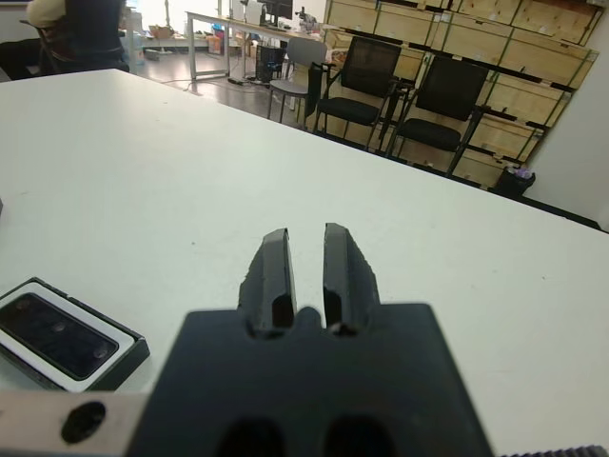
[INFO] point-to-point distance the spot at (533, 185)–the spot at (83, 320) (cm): 283.7
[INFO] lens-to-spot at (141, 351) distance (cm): 18.7
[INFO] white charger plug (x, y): Not in this picture
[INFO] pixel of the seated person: (81, 24)
